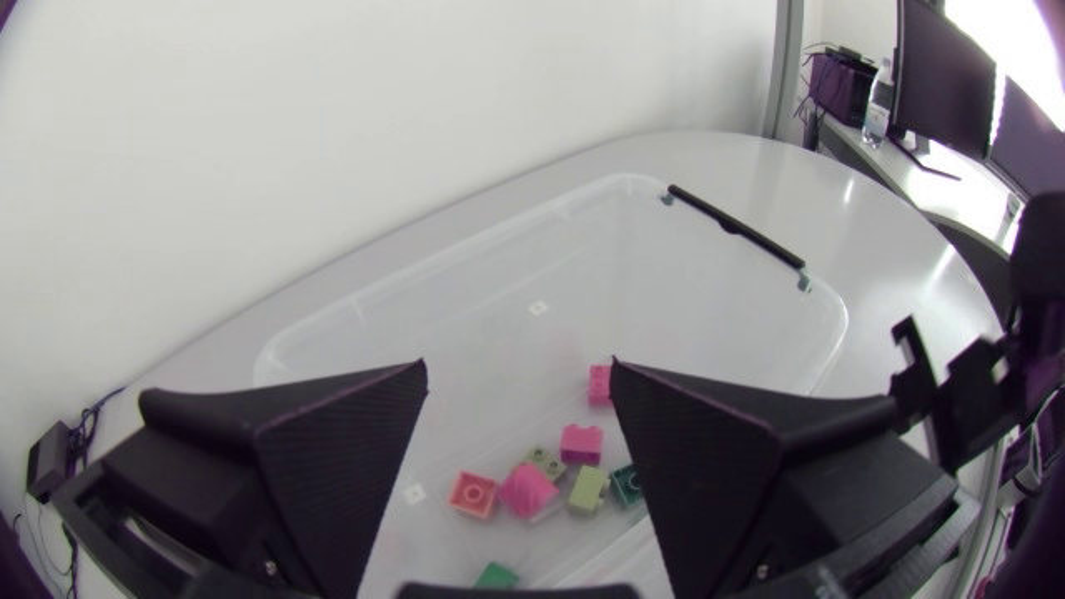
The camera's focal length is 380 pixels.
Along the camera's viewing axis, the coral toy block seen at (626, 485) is 23.8cm out.
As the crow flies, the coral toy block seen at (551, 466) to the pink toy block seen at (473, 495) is 6.4cm.
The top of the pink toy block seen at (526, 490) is 5.4cm above the table.
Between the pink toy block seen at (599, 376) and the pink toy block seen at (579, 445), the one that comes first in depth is the pink toy block seen at (579, 445).
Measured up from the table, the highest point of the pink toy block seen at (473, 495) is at 2.5cm.
